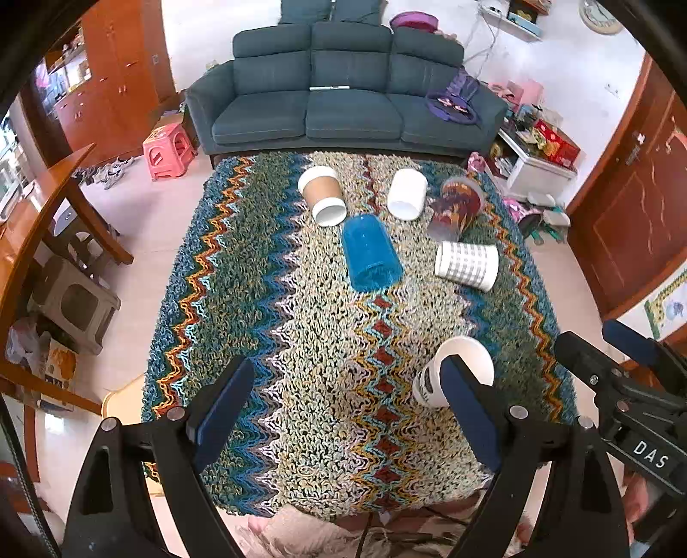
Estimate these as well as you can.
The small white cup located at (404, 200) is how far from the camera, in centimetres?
39.7

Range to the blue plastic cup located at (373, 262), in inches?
12.4

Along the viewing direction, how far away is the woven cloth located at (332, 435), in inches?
10.3

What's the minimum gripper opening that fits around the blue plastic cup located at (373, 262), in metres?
0.062

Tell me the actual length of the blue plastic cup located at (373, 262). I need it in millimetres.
105

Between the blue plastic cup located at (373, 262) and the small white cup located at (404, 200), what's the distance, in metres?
0.148

